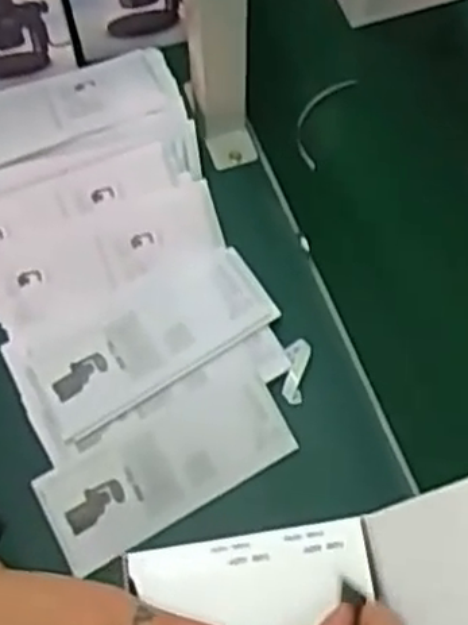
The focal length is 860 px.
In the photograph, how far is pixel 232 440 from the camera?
0.66 m

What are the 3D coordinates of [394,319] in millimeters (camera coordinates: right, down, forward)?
(141, 6, 753)

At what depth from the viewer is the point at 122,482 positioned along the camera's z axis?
0.65m

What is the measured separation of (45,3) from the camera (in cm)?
68.2

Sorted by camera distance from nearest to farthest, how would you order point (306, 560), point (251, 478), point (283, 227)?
1. point (306, 560)
2. point (251, 478)
3. point (283, 227)

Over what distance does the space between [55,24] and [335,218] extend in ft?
0.97

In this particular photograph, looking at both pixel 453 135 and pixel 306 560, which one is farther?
pixel 453 135

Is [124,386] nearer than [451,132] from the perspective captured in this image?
Yes

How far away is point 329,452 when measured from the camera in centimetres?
67.0

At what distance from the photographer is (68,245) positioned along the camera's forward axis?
70.2 centimetres

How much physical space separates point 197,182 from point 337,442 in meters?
0.24

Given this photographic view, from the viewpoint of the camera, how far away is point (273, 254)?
737 millimetres

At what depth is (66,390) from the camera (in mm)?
671

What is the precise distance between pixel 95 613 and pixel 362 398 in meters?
0.34

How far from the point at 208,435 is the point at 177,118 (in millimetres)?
261

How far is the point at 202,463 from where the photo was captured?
0.66m

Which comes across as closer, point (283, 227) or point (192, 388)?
point (192, 388)

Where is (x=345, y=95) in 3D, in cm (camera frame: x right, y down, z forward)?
(10.7, -20.8, 80.1)

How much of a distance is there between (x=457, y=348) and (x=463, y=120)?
0.726 ft

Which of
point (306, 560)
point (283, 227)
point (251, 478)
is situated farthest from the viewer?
point (283, 227)

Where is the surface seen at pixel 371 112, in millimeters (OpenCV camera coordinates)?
(131, -190, 797)

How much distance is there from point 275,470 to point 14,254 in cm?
26.6

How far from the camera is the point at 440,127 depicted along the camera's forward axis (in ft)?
2.59
